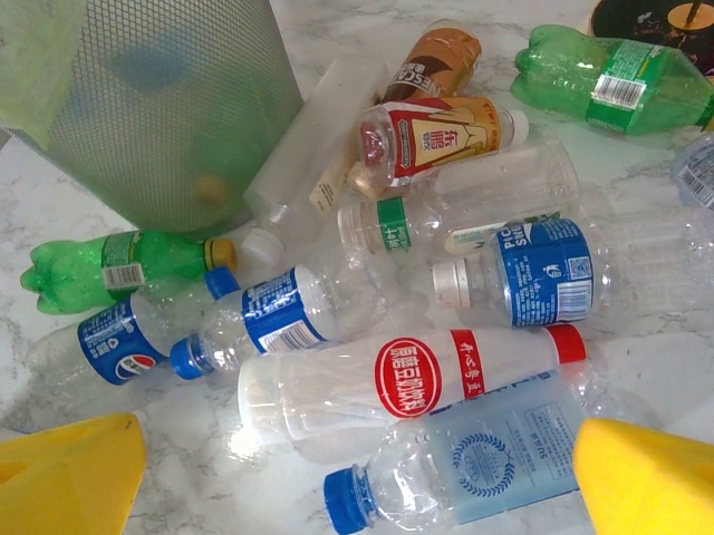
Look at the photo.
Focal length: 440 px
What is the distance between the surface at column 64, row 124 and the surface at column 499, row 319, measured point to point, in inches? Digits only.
11.5

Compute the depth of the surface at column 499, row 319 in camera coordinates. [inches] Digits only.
10.7

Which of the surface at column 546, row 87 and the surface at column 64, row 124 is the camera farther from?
surface at column 546, row 87

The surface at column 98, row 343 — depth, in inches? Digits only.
12.1

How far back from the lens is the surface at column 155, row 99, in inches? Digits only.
10.7

